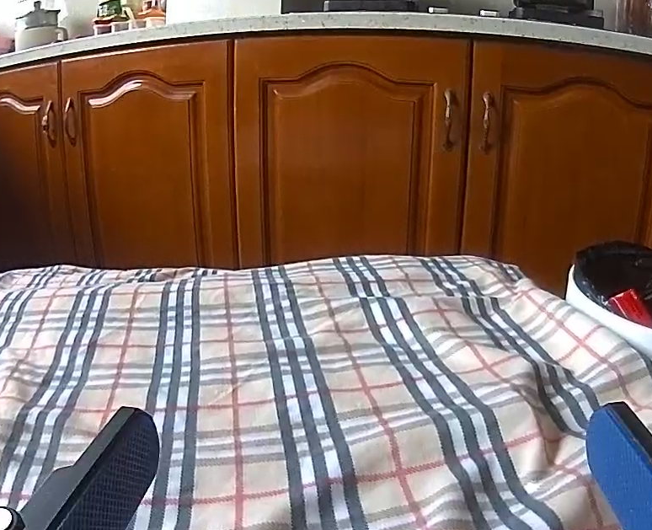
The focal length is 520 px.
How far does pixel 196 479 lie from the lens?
0.778 feet

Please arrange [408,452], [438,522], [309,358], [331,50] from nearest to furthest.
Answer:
[438,522] → [408,452] → [309,358] → [331,50]

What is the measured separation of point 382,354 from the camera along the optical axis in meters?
0.339

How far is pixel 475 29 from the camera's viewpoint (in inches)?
32.90

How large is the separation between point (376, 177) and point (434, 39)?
284mm

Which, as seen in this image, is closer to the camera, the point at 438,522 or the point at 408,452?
the point at 438,522

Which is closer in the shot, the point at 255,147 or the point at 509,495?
the point at 509,495

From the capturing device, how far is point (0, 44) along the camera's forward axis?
141.4 centimetres

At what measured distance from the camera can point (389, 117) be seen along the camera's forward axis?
3.089ft

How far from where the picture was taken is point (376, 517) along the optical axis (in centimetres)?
20.6

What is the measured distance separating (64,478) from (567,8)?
1.230 meters

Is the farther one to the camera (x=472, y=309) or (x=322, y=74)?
(x=322, y=74)

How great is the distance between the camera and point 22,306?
406 millimetres

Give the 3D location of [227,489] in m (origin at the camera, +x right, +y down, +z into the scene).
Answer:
(-0.048, 0.106, 0.231)

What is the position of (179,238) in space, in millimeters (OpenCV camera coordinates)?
(-327, -59, 1130)

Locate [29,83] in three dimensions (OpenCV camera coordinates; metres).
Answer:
(-0.740, -0.439, 1.088)

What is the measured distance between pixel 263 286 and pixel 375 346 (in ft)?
0.431

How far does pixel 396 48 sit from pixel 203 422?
0.806 m

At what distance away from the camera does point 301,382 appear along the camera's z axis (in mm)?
313

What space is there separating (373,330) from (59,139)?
1.068 m

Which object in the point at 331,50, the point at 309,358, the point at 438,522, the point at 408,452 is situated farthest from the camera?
the point at 331,50

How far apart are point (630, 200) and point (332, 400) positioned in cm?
84.8

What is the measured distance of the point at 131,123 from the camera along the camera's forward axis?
1066 millimetres
